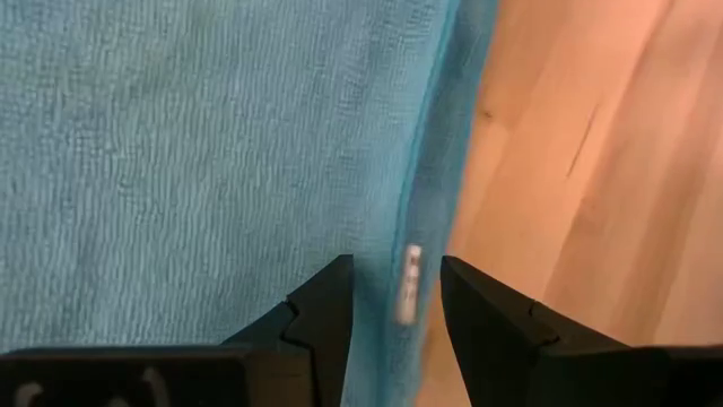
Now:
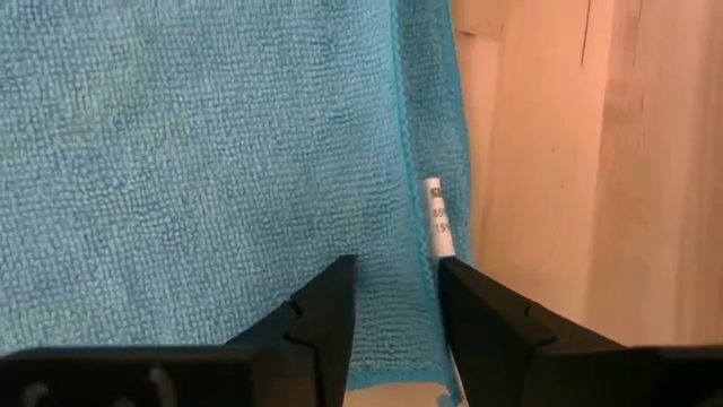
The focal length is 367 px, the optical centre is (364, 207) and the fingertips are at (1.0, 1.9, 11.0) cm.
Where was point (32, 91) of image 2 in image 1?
[55, 26]
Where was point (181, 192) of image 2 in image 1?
[172, 178]
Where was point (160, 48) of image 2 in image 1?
[204, 33]
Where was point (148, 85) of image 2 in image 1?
[178, 64]
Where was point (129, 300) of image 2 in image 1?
[76, 268]
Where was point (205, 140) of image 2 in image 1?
[214, 137]
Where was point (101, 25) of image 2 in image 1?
out of view
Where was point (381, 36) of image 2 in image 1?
[412, 100]
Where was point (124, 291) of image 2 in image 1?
[75, 258]
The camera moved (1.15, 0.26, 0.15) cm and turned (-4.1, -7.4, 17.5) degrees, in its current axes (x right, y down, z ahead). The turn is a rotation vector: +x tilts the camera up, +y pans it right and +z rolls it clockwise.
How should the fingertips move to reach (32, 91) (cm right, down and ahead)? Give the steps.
Same point in image 1: (55, 26)
Lens distortion: small
With the camera's turn undone = (55, 26) rotated by (4.1, 7.4, -17.5) degrees = (82, 101)
Shift in x = 82 - 32 = 50 px
Pixels from centre = 82 - 364 = -282 px
Depth = (focal length * move right - pixels from centre * move ahead) / shift = (367 * 1.15 - (-282) * 0.15) / 50 = (422.05 - (-42.3)) / 50 = 464.35 / 50 = 9.3 cm
Right of the camera = (x - centre x) * depth / focal length = (32 - 364) * 9.3 / 367 = -8.4 cm
Down from the camera = (y - centre y) * depth / focal length = (91 - 207) * 9.3 / 367 = -2.9 cm
Offset = (right, down, depth) - fingertips = (-8.4, -2.9, 9.3) - (1.0, 1.9, 11.0) = (-9.4, -4.8, -1.7) cm
Between the fingers? no
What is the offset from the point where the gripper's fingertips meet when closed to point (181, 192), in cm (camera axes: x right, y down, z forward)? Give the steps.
Same point in image 1: (172, 178)
Lens distortion: small
With the camera's turn undone = (172, 178) rotated by (4.1, 7.4, -17.5) degrees = (224, 203)
Shift in x = 224 - 181 = 43 px
Pixels from centre = 224 - 364 = -140 px
Depth = (focal length * move right - pixels from centre * move ahead) / shift = (367 * 1.15 - (-140) * 0.15) / 43 = (422.05 - (-21)) / 43 = 443.05 / 43 = 10.3 cm
Right of the camera = (x - centre x) * depth / focal length = (181 - 364) * 10.3 / 367 = -5.1 cm
Down from the camera = (y - centre y) * depth / focal length = (192 - 207) * 10.3 / 367 = -0.4 cm
Offset = (right, down, depth) - fingertips = (-5.1, -0.4, 10.3) - (1.0, 1.9, 11.0) = (-6.1, -2.3, -0.7) cm
Between the fingers? no
